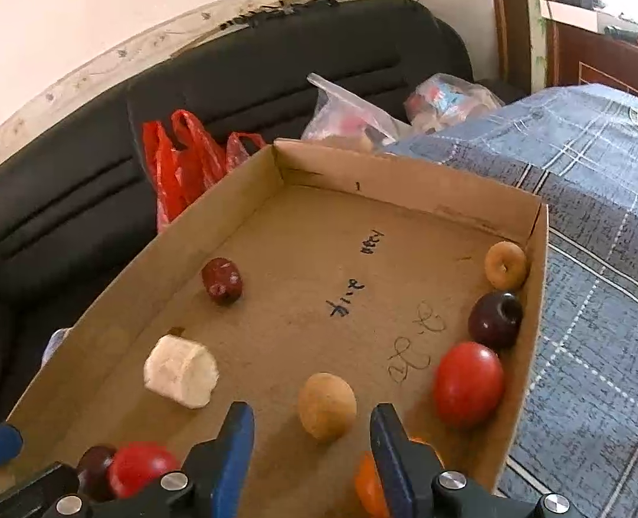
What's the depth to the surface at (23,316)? 975mm
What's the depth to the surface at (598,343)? 154mm
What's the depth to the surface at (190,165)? 861mm
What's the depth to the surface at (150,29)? 931mm
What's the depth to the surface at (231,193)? 252mm
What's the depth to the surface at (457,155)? 294mm
